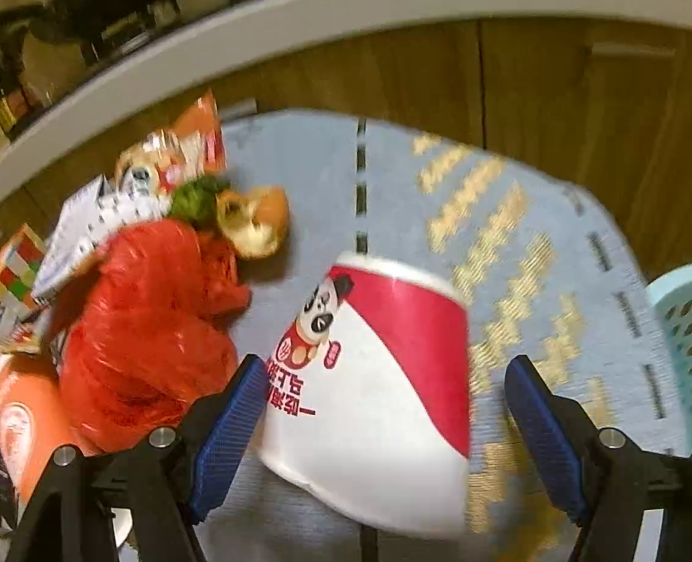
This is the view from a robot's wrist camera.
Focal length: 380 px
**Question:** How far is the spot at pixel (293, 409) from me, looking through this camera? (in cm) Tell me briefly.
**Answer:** Somewhere near 11.2 cm.

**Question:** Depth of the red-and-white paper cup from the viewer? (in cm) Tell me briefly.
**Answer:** About 10.2 cm from the camera.

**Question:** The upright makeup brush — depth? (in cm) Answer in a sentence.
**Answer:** The camera can't see the upright makeup brush from here.

